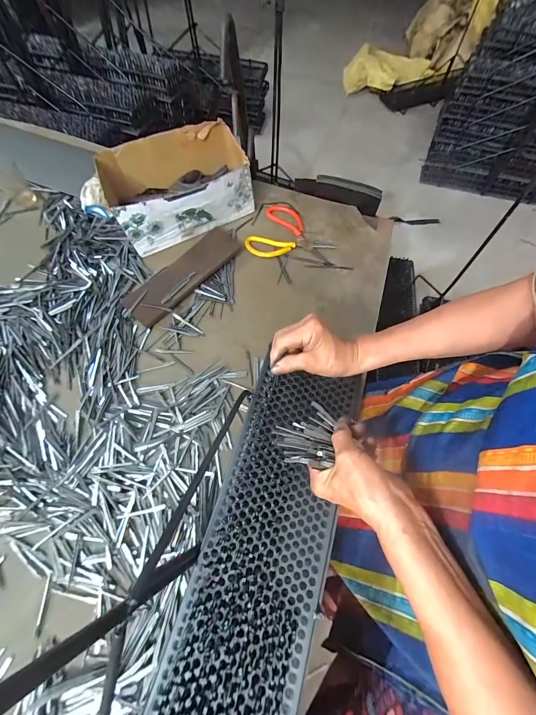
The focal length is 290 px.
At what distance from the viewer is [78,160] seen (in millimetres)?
741

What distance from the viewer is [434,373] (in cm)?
45.3

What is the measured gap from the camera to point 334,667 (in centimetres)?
45.1

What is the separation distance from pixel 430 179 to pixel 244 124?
3.966 ft

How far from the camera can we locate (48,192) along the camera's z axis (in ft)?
2.302

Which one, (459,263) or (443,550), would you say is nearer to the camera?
(443,550)

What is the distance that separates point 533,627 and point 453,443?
0.157 meters

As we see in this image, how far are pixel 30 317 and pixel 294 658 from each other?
2.186 ft

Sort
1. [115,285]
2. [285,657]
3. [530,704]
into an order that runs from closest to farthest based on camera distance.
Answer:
[530,704], [285,657], [115,285]

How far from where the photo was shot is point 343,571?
451mm

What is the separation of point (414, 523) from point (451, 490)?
0.230 feet

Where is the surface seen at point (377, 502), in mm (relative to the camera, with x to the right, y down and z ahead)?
(99, 130, 262)

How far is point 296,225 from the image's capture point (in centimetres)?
64.1

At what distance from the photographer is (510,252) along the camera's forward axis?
4.432ft

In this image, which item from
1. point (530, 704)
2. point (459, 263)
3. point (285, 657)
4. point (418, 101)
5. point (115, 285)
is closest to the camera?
point (530, 704)

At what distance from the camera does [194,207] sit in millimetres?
582

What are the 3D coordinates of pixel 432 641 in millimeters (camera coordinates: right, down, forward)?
(128, 220, 226)

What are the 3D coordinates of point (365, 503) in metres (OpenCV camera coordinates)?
(0.089, 0.134, 0.267)

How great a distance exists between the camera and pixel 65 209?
0.674 meters

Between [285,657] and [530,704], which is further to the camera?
[285,657]

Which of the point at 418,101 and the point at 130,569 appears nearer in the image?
the point at 130,569

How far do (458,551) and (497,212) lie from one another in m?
1.623

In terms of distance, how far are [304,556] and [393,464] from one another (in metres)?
0.181
